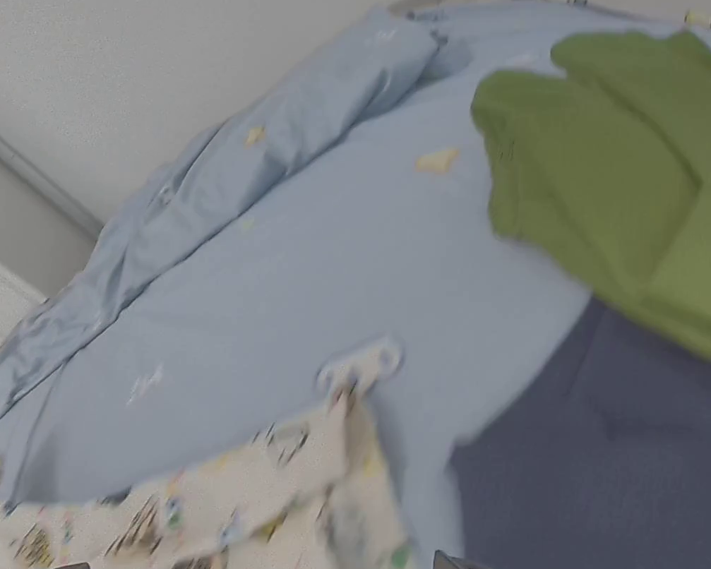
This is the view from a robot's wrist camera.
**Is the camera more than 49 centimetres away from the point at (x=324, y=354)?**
no

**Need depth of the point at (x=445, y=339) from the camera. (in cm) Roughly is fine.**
About 19 centimetres from the camera.

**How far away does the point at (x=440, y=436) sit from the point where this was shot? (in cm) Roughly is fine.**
Looks like 15 centimetres.

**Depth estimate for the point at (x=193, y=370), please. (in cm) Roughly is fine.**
It's roughly 28 centimetres from the lens.

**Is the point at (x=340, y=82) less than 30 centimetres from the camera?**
no

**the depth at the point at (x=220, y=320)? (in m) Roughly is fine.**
About 0.31 metres from the camera.

